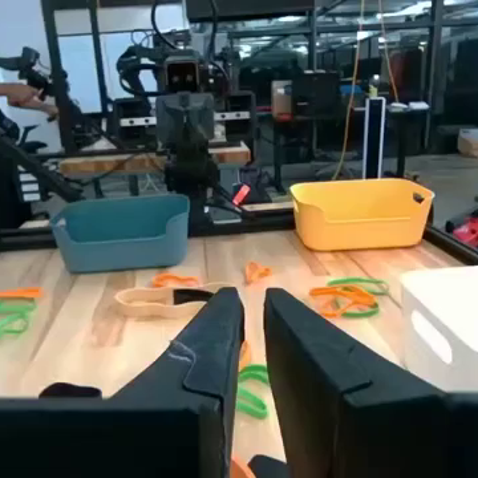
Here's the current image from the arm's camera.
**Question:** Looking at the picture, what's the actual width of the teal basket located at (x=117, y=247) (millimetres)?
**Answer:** About 189 mm across.

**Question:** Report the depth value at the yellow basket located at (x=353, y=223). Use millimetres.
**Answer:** Somewhere near 632 mm.

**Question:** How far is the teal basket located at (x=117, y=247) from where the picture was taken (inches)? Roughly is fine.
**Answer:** It's 24 in away.

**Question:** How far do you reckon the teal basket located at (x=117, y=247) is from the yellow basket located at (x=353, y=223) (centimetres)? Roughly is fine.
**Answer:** Just about 34 cm.

